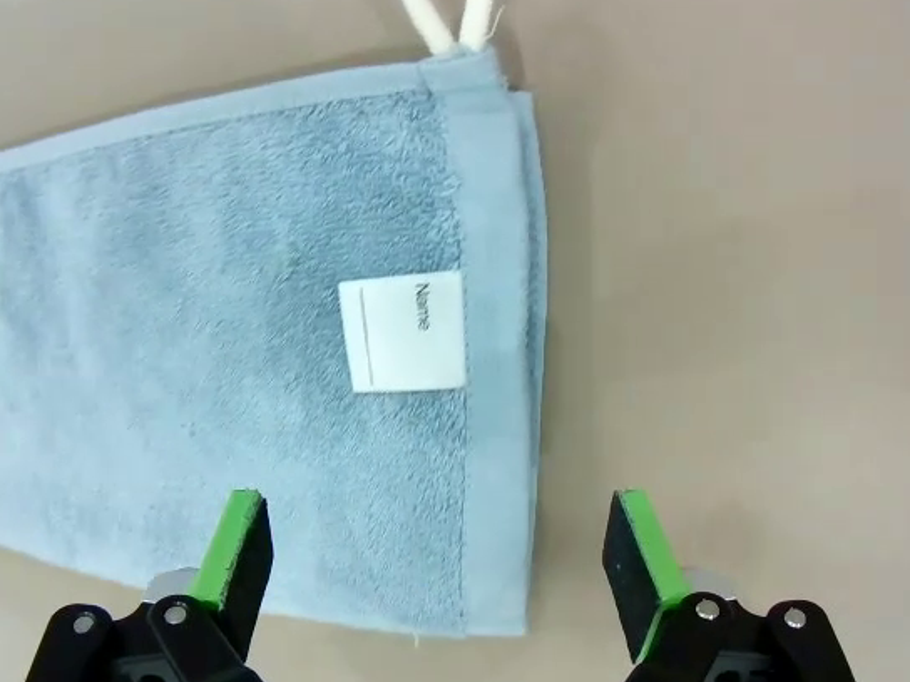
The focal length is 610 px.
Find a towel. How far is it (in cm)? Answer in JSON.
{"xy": [117, 343], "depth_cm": 18.3}
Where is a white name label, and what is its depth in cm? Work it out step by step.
Location: (405, 335)
Endpoints: (344, 339), (463, 329)
Apparent size = √((463 − 344)² + (339 − 329)²) = 119 px
Physical size ≈ 3.3 cm
Depth = focal length × physical size ÷ apparent size = 610 × 3.3 ÷ 119 = 16.9 cm
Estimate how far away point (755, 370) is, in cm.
15.5
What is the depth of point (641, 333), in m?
0.157
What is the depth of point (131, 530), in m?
0.208
